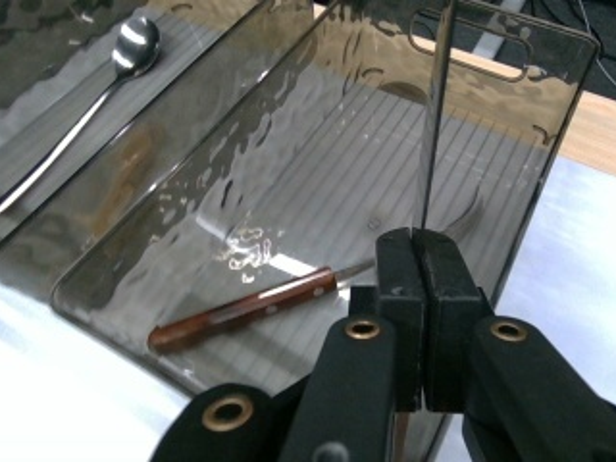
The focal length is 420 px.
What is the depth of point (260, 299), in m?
0.227
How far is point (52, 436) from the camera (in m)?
0.206
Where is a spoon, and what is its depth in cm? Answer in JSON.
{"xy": [135, 52], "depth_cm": 31.6}
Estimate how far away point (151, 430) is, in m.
0.207
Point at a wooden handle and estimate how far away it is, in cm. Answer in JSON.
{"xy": [172, 337], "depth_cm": 22.2}
